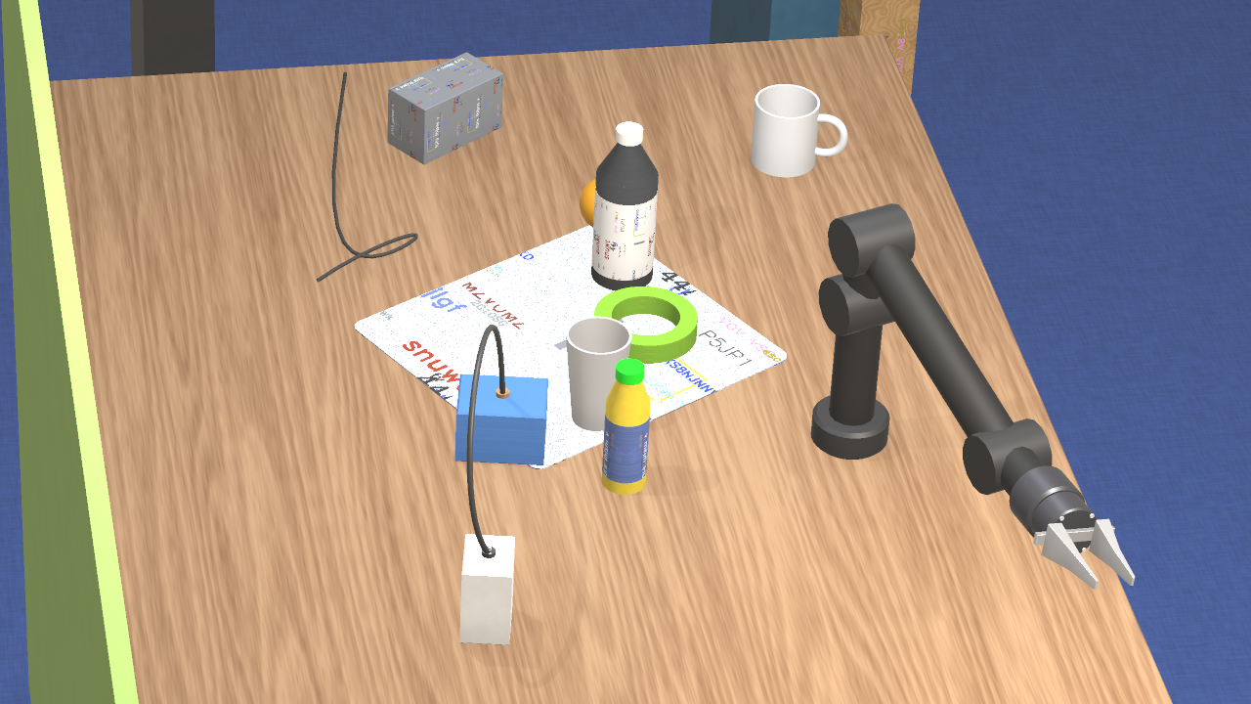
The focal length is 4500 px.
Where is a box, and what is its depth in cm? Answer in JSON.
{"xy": [445, 108], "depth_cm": 522.3}
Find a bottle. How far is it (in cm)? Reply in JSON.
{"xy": [626, 430], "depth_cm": 469.3}
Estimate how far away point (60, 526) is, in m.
4.700
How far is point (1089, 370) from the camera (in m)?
6.593
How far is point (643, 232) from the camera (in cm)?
500.9
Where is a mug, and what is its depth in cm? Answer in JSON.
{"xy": [790, 131], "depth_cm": 522.0}
